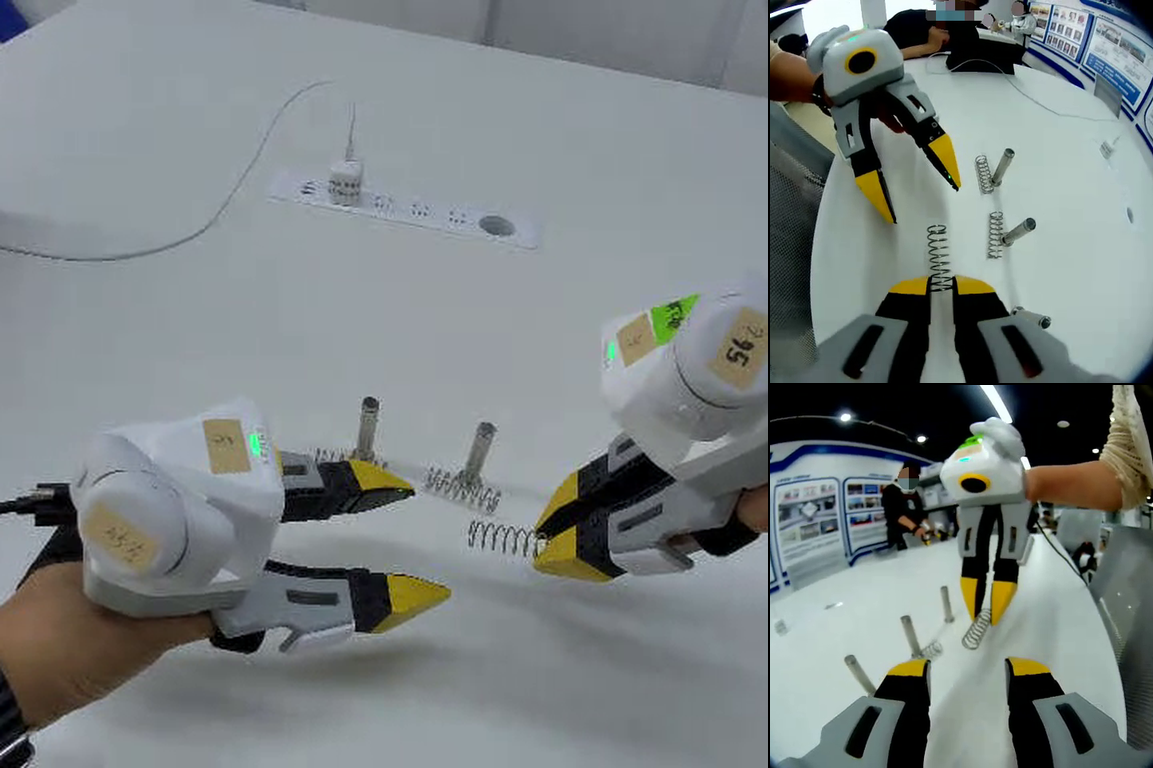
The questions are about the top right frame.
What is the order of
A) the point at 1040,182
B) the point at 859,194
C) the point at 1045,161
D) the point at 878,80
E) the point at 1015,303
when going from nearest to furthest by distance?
1. the point at 878,80
2. the point at 1015,303
3. the point at 859,194
4. the point at 1040,182
5. the point at 1045,161

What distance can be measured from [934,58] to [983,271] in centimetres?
66.2

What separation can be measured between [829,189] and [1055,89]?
2.359 ft

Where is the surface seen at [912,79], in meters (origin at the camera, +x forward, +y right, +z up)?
(0.137, -0.045, 0.113)

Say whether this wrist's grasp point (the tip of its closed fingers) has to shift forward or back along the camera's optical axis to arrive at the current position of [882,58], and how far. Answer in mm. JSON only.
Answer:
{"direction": "back", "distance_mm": 27}

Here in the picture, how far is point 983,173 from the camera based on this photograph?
0.223 m

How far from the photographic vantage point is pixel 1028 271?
167mm

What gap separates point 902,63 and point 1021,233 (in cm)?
19.1

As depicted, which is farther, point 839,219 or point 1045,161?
point 1045,161

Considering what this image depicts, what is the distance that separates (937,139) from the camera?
0.137 meters

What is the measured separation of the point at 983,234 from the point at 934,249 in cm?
5.6

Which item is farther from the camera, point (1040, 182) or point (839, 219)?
point (1040, 182)

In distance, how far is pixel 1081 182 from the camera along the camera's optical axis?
0.814ft

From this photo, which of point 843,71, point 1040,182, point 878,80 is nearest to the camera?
point 843,71

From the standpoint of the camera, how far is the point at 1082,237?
0.196 metres

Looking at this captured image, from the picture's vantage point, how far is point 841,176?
0.196 metres

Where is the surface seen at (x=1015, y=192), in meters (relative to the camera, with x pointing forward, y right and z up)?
(0.216, 0.073, -0.001)

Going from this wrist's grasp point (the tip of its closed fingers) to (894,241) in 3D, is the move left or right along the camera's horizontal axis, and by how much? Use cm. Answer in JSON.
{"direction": "left", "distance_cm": 6.2}

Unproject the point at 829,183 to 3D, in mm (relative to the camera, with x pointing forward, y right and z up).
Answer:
(188, -188, 13)

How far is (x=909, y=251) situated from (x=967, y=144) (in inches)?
6.69

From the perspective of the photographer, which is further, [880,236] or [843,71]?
[880,236]

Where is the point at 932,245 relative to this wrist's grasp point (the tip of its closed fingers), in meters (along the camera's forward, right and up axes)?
(0.047, -0.020, 0.009)

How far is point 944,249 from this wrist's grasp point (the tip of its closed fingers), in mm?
47

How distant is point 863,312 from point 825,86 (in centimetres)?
22.2

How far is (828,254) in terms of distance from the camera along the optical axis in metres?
0.143

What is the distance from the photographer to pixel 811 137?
0.568 ft

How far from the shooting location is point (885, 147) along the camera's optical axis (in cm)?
22.8
